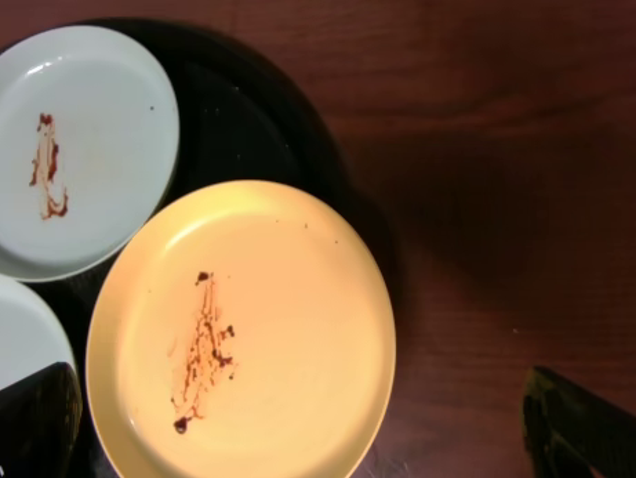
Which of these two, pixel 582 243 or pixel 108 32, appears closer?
pixel 582 243

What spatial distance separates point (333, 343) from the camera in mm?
243

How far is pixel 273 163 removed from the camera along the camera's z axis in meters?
0.294

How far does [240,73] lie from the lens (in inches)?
12.15

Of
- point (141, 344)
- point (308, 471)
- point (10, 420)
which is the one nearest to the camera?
point (10, 420)

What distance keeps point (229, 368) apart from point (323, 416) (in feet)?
0.195

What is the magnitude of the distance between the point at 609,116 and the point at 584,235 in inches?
3.02

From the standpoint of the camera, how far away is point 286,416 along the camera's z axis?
0.240 meters

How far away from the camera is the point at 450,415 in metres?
0.249

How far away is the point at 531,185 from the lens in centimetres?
27.3

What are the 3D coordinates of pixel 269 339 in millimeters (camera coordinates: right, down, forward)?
(-28, 57, 253)

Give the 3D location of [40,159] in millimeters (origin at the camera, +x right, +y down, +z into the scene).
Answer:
(-203, -58, 316)

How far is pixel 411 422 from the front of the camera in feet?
0.822

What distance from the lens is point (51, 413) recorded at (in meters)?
0.083

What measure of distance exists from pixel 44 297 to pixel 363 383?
0.718 ft

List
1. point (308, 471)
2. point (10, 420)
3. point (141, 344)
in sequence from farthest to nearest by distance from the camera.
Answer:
point (141, 344) > point (308, 471) > point (10, 420)

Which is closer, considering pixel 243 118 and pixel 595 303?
pixel 595 303

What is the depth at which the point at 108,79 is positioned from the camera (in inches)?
12.63

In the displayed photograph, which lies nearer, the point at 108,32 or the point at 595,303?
the point at 595,303

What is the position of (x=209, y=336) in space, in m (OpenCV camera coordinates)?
(-0.065, 0.057, 0.261)

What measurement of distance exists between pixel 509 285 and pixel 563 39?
0.538ft

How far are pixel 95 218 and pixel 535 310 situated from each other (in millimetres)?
282

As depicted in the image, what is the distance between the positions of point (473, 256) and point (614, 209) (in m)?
0.084
